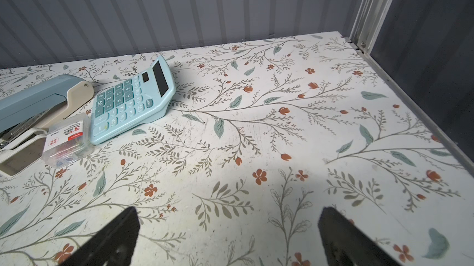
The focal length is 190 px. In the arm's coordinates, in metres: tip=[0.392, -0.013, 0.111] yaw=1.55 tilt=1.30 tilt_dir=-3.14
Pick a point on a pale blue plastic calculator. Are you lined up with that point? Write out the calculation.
Pale blue plastic calculator: at (131, 102)
Where the gripper would land, going straight down: (242, 264)
Error right in the picture ≈ -0.167 m
Error up in the picture ≈ 0.190 m
Picture right, in the arm's axes = (cos(yaw), sin(yaw)) = (cos(1.55), sin(1.55)) = (0.021, 1.000)
Picture up, in the arm's axes = (-sin(yaw), cos(yaw)) = (-1.000, 0.021)
Move = error right · picture right + error up · picture up = -0.167 · (0.021, 1.000) + 0.190 · (-1.000, 0.021) = (-0.194, -0.163) m
New position = tip + move = (0.392, -0.013) + (-0.194, -0.163) = (0.198, -0.176) m
Distance to move = √((-0.194)² + (-0.163)²) = 0.253 m
Lined up (within 0.02 m)? 0.253 ≥ 0.02, so no
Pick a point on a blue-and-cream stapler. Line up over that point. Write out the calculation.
Blue-and-cream stapler: at (30, 105)
Where the gripper would land, going straight down: (242, 264)
Error right in the picture ≈ -0.316 m
Error up in the picture ≈ 0.176 m
Picture right, in the arm's axes = (cos(yaw), sin(yaw)) = (cos(1.55), sin(1.55)) = (0.021, 1.000)
Picture up, in the arm's axes = (-sin(yaw), cos(yaw)) = (-1.000, 0.021)
Move = error right · picture right + error up · picture up = -0.316 · (0.021, 1.000) + 0.176 · (-1.000, 0.021) = (-0.183, -0.312) m
New position = tip + move = (0.392, -0.013) + (-0.183, -0.312) = (0.209, -0.325) m
Distance to move = √((-0.183)² + (-0.312)²) = 0.362 m
Lined up to begin with (within 0.02 m)? 0.362 ≥ 0.02, so no
